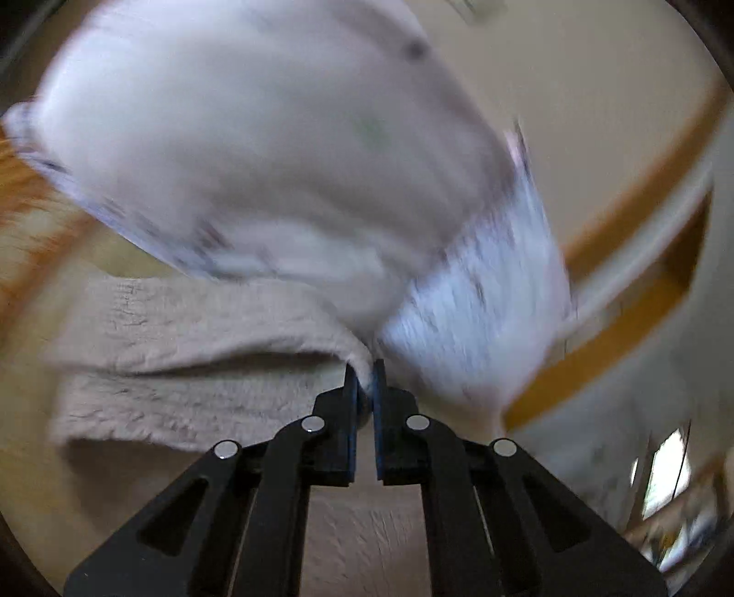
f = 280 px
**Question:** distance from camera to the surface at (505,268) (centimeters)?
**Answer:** 37 cm

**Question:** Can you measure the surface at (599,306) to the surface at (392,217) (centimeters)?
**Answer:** 86 cm

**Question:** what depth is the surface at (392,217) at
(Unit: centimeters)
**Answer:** 27 cm

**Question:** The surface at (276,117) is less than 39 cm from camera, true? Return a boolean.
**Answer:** true

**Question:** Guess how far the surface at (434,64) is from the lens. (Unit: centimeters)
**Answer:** 18 cm

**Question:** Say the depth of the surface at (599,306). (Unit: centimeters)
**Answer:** 69 cm

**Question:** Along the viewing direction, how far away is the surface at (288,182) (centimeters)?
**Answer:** 20 cm

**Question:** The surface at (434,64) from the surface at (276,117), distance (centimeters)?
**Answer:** 15 cm

